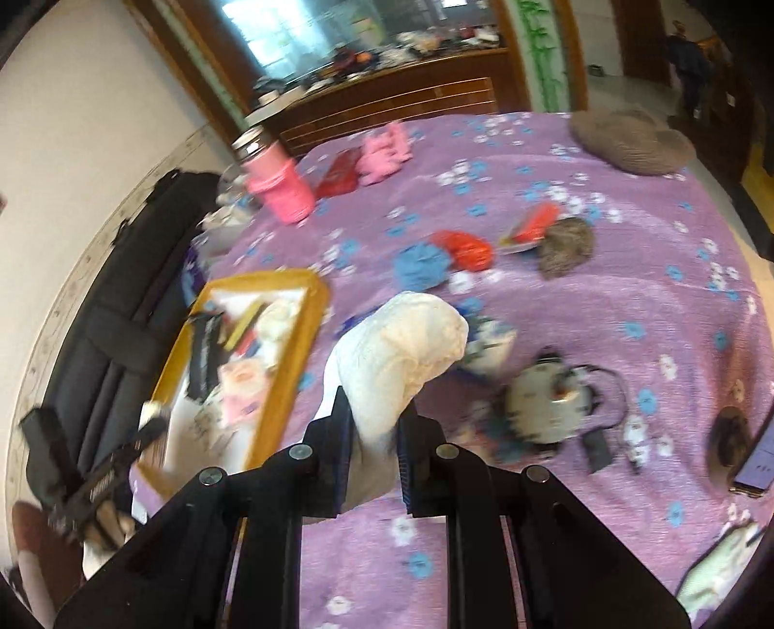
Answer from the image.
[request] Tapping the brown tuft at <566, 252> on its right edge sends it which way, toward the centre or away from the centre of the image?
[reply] toward the centre
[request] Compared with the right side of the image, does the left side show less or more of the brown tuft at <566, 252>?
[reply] less
